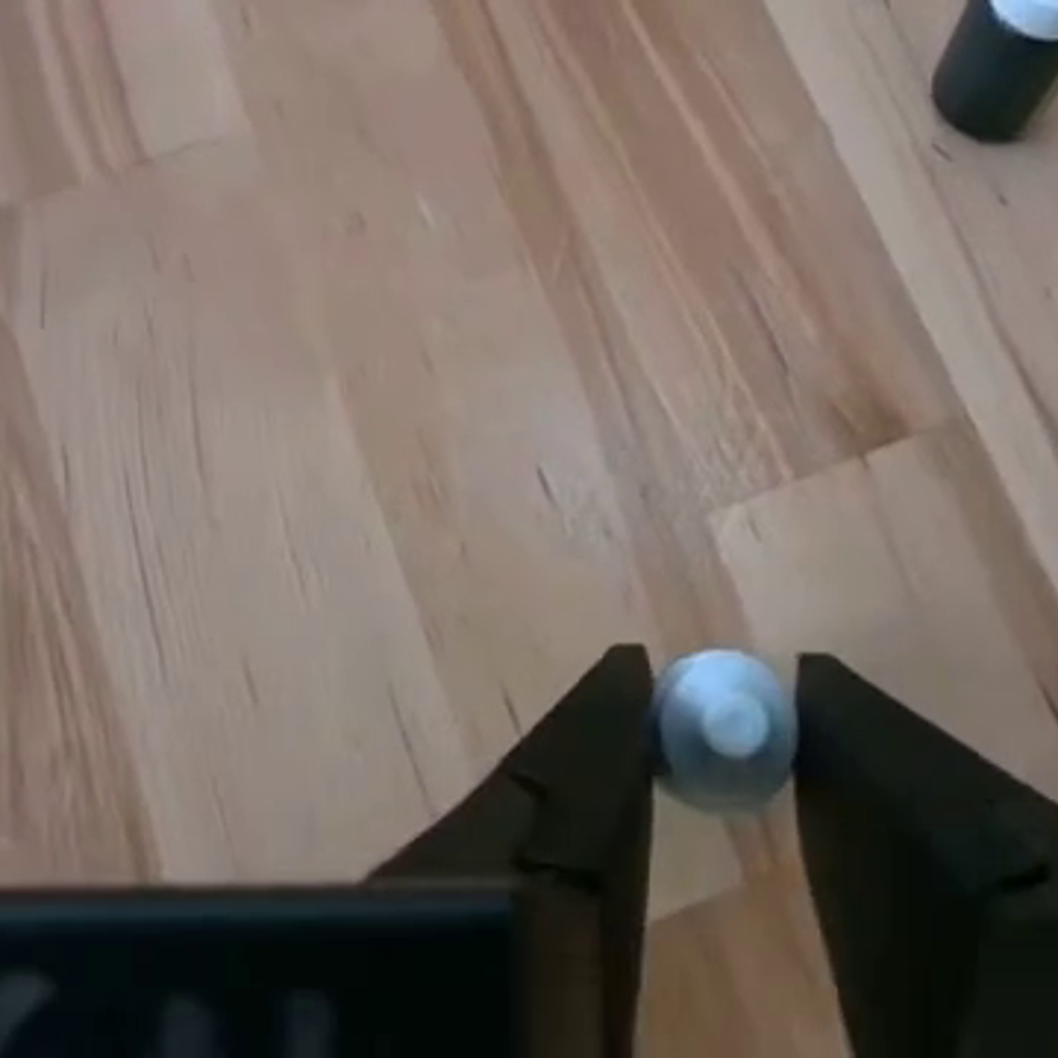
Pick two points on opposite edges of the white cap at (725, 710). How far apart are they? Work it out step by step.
Physical size ≈ 1.6 cm
Opposite edges: (725, 650), (725, 809)
Apparent size = 809 − 650 = 159 px
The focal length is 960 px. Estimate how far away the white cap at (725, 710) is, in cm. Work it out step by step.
Distance = focal length × physical size ÷ apparent size = 960 × 1.6 ÷ 159 = 9.7 cm
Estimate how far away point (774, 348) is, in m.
0.147
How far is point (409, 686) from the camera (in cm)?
13.3
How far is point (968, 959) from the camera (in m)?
0.061
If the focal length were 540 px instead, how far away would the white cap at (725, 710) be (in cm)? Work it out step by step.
Distance = focal length × physical size ÷ apparent size = 540 × 1.6 ÷ 159 = 5.4 cm
